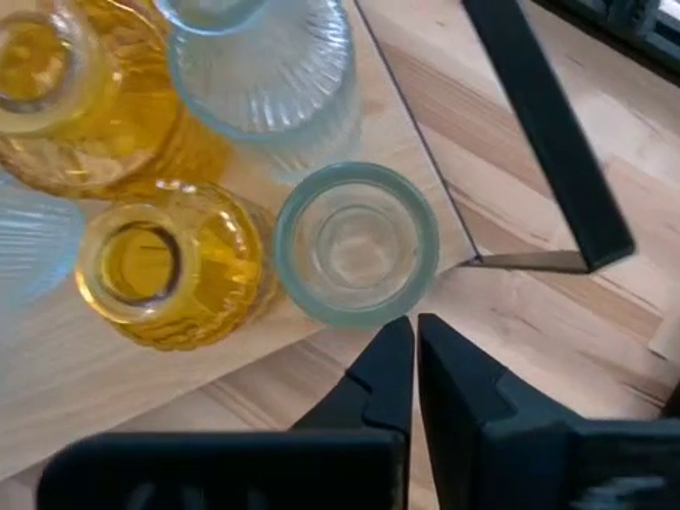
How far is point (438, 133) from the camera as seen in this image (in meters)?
0.27

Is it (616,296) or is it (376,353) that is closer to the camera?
(376,353)

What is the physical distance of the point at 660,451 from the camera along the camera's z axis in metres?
0.03

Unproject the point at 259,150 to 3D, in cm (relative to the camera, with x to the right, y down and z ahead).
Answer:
(-2.7, -3.6, 16.1)

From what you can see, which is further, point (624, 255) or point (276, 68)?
point (276, 68)

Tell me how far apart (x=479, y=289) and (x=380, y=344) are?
197 mm

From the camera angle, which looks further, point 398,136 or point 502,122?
point 502,122

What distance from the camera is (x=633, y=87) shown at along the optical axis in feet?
0.86

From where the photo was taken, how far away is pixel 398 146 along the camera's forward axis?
0.750ft

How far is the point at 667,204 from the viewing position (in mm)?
260

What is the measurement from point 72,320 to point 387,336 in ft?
0.68

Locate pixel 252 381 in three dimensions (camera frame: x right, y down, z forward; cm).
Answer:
(-5.1, 7.6, 27.8)

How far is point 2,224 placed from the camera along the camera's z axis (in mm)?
244

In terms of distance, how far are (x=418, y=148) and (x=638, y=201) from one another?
0.470ft

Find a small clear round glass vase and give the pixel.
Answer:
(359, 262)

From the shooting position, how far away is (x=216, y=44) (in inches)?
5.02

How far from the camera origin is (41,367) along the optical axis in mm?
241

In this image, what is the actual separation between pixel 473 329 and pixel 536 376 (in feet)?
0.15
